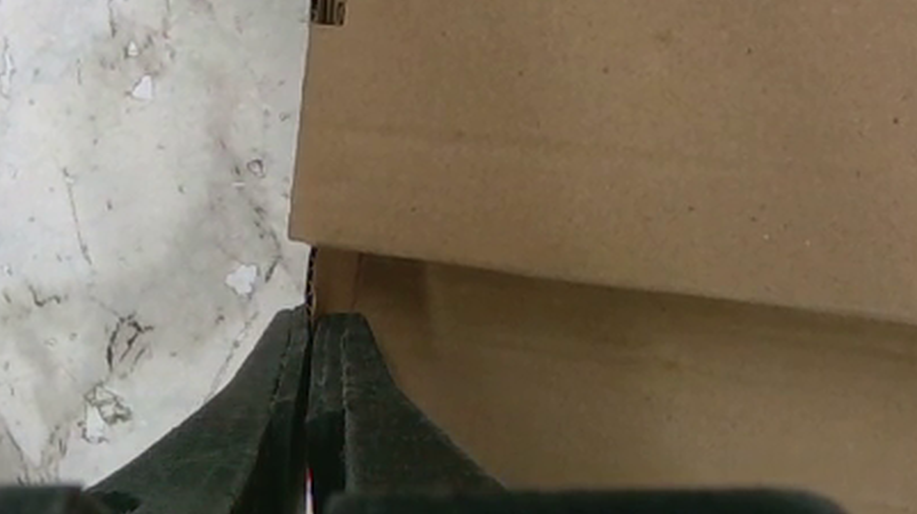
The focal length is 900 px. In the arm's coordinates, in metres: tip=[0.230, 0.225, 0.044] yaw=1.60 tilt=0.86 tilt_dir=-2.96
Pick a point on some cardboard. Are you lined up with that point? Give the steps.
Cardboard: at (748, 97)
Spot straight below the gripper: (349, 303)
Gap right in the image ≈ 0.062 m
Gap up in the image ≈ 0.034 m
Image right, in the arm's axes = (cos(yaw), sin(yaw)) = (cos(1.60), sin(1.60)) = (-0.029, 1.000)
Image up, in the arm's axes = (-sin(yaw), cos(yaw)) = (-1.000, -0.029)
Move = gap right * image right + gap up * image up = 0.062 * (-0.029, 1.000) + 0.034 * (-1.000, -0.029) = (-0.036, 0.061) m
New position = tip + move = (0.230, 0.225) + (-0.036, 0.061) = (0.194, 0.286) m
Distance to move = sqrt((-0.036)^2 + 0.061^2) = 0.071 m
Lined up (within 0.02 m)? 0.071 >= 0.02, so no
